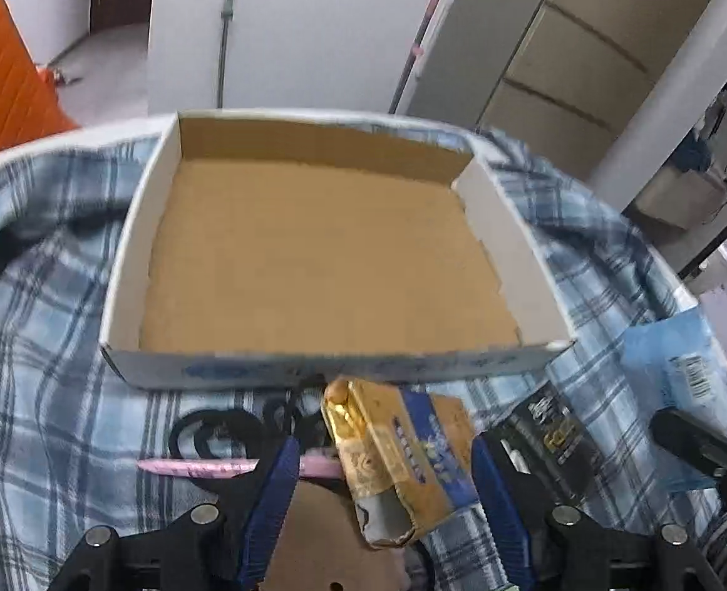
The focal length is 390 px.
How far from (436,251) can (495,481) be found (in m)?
0.199

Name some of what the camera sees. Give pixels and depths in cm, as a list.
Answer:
- black pack (553,444): 17.3 cm
- box (322,356): 15.0 cm
- pink stick (197,468): 12.7 cm

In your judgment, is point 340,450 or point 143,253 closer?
point 340,450

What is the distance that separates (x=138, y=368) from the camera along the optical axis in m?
0.137

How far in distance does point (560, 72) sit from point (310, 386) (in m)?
1.064

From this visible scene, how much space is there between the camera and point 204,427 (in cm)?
14.5

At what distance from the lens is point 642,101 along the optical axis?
0.885 meters

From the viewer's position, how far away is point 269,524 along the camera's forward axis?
3.20 inches

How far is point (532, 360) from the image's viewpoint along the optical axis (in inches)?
8.07

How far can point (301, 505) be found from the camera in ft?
0.382

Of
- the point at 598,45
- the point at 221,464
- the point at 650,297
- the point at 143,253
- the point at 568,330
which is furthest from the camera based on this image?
the point at 598,45

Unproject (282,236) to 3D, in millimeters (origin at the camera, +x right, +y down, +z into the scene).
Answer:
(-51, -37, 235)

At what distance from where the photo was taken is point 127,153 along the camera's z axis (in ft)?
0.793

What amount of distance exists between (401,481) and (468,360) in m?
0.090

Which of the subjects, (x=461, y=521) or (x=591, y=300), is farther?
(x=591, y=300)

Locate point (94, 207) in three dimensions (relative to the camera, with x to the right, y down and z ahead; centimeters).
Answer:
(-16.4, -5.9, 18.9)

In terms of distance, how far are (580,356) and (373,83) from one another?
130.3 centimetres

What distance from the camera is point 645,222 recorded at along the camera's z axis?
167.4cm
